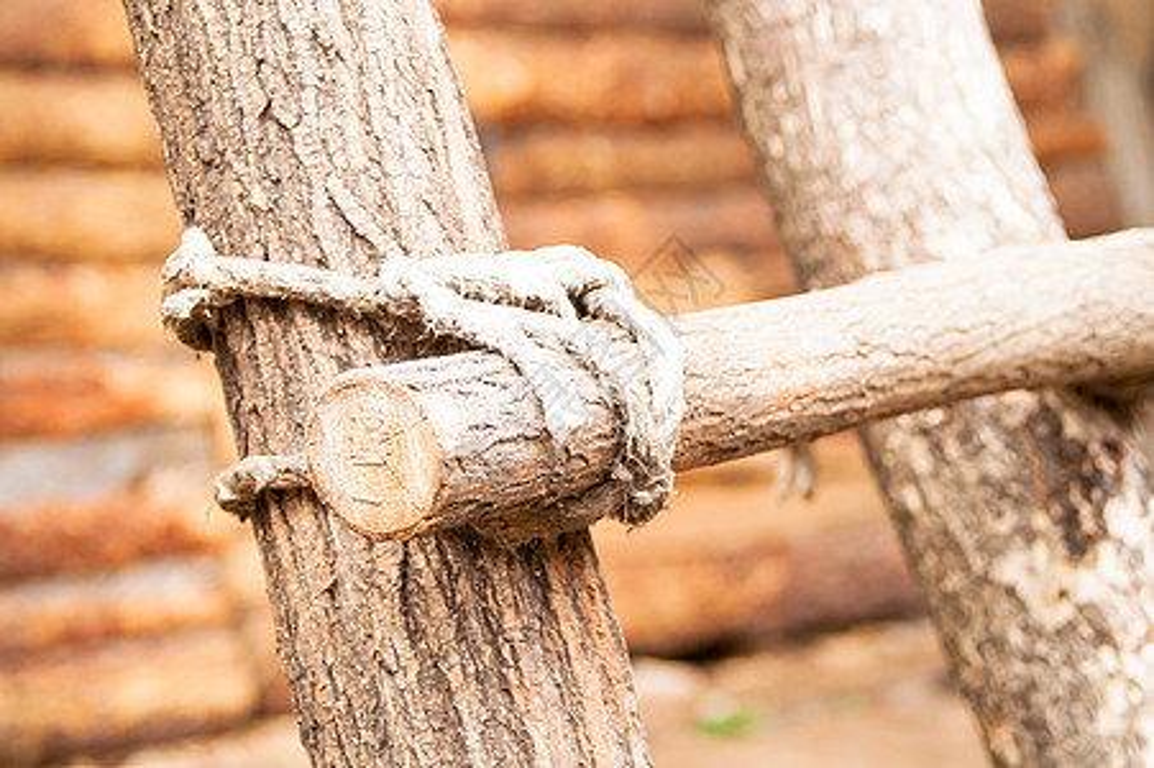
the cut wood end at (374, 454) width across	79 mm
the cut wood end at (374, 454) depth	814 mm
